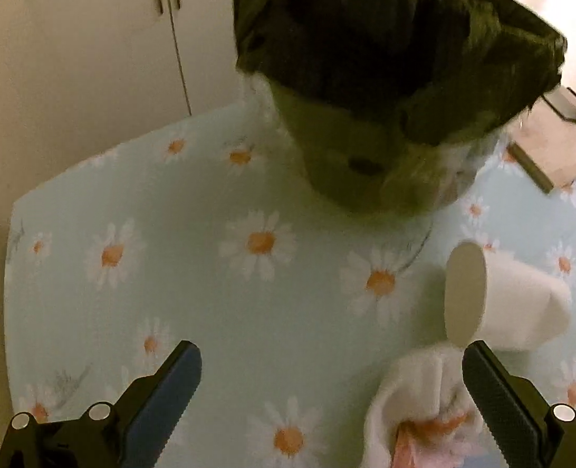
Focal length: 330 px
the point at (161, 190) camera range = 28.8 cm
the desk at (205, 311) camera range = 22.5 cm
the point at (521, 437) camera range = 5.4 cm
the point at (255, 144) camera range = 31.8 cm
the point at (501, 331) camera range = 16.6 cm
